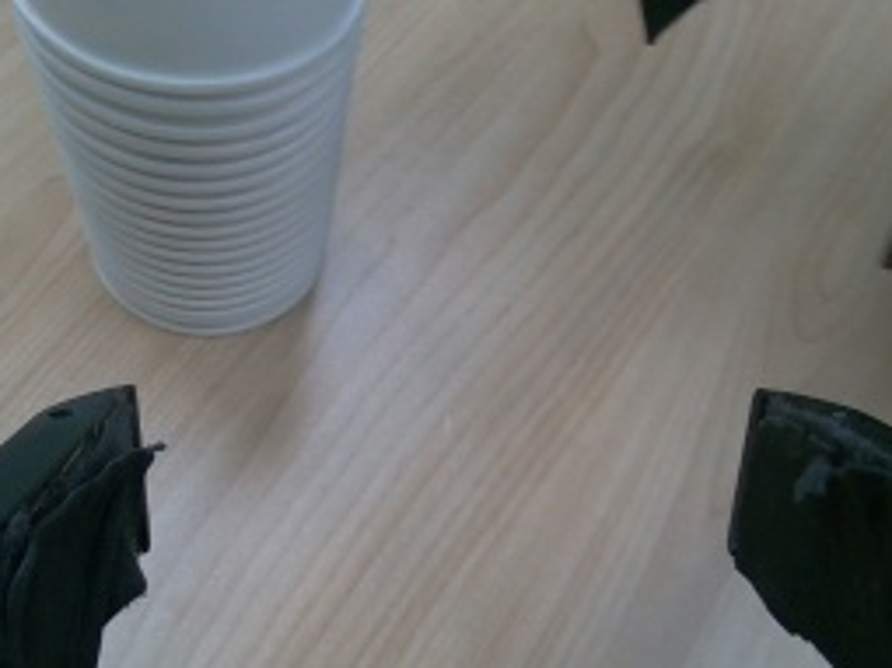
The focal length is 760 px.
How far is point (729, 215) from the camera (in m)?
0.270
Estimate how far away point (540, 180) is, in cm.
26.5
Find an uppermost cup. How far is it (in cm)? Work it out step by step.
Pixel: (176, 47)
Opposite edges: (57, 47), (341, 47)
Span in the image = 341 − 57 = 284 px
Physical span ≈ 5.3 cm
Distance = focal length × physical span / span in the image = 760 × 5.3 / 284 = 14.2 cm
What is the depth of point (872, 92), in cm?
30.6
